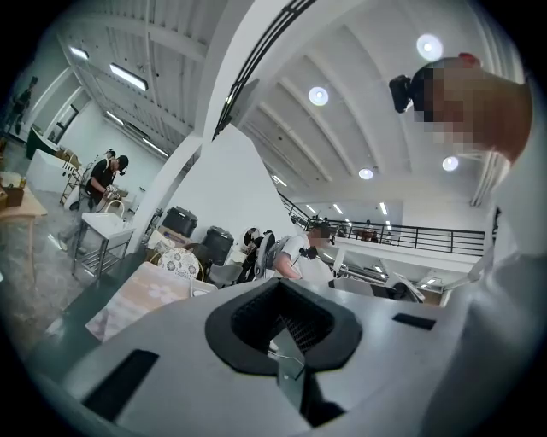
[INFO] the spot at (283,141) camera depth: 5817mm
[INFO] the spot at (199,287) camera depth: 800mm
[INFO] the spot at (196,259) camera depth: 1173mm
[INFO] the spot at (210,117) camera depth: 1489mm
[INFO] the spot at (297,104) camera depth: 3929mm
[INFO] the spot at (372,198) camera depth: 5127mm
